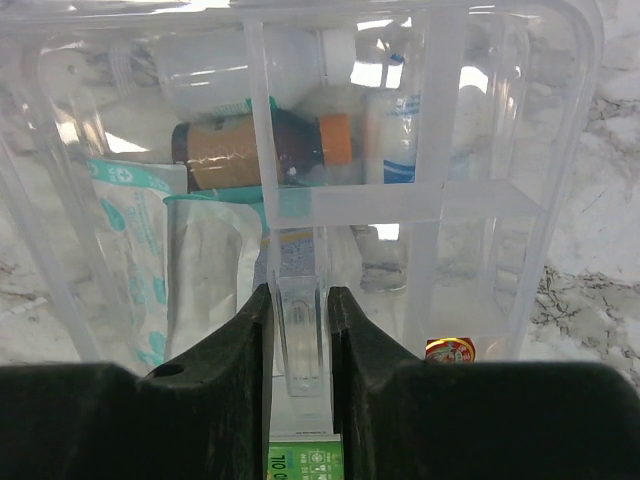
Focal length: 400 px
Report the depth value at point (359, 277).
11.1 inches.
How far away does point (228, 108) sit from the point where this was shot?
8.6 inches.
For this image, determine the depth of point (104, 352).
13.6 inches.
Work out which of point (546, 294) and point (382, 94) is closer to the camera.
Point (382, 94).
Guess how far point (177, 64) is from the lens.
8.5 inches.
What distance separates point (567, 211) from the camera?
10.8 inches.
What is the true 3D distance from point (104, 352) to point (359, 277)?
9.4 inches.
